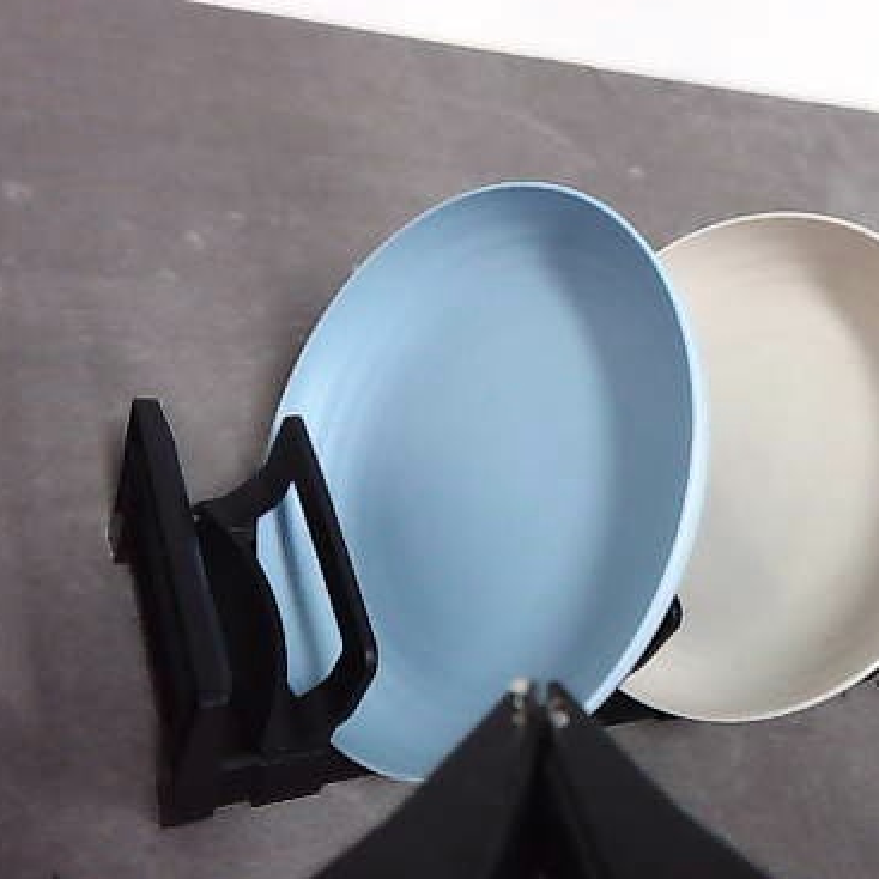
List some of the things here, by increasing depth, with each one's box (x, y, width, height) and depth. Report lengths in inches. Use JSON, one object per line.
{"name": "black dish rack", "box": [110, 398, 268, 428], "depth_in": 13.1}
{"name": "blue plate", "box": [259, 182, 448, 599], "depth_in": 15.1}

